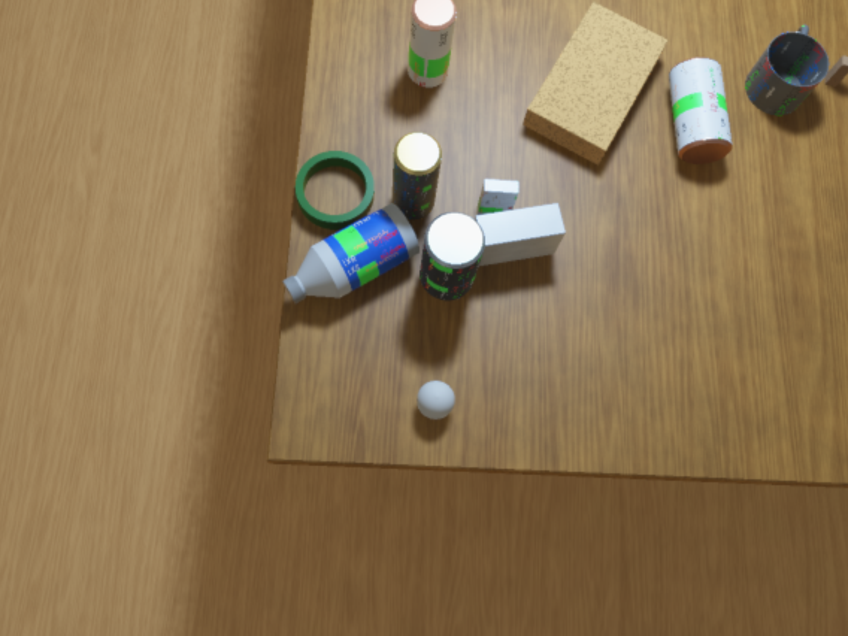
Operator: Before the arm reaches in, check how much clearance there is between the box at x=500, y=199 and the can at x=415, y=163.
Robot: 5.3 centimeters
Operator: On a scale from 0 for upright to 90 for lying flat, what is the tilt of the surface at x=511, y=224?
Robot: 90°
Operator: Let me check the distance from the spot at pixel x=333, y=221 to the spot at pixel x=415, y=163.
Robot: 14.6 centimeters
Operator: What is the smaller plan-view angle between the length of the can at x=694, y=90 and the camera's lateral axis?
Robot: 89°
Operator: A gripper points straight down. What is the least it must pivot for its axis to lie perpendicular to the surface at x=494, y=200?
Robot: 90°
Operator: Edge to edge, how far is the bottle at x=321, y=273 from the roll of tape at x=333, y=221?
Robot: 1.3 centimeters
